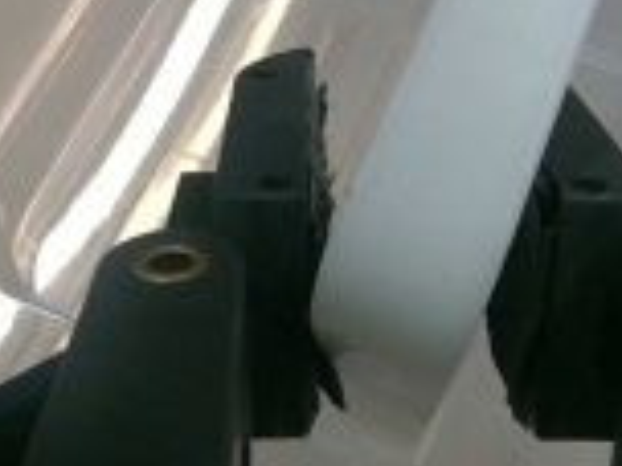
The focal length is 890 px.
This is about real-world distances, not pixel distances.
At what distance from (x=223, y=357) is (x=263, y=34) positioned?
0.901 feet

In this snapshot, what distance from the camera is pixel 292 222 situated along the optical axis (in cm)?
8.6

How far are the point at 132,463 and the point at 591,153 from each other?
0.181 feet

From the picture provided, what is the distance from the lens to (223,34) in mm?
330

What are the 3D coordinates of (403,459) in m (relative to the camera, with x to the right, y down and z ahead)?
(0.028, 0.068, 0.276)

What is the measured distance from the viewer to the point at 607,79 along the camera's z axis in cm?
31.1

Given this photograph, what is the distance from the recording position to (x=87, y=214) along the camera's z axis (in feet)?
1.01

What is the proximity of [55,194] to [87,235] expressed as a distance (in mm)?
20

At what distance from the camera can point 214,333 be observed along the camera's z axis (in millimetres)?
70

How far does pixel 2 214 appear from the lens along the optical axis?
311 millimetres

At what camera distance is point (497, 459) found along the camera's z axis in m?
0.28

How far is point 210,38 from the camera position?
33.0cm

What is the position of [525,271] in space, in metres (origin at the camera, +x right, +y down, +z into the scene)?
(0.022, 0.004, 0.090)

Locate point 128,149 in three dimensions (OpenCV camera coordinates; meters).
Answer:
(-0.065, -0.030, 0.316)

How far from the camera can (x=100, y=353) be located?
68 mm
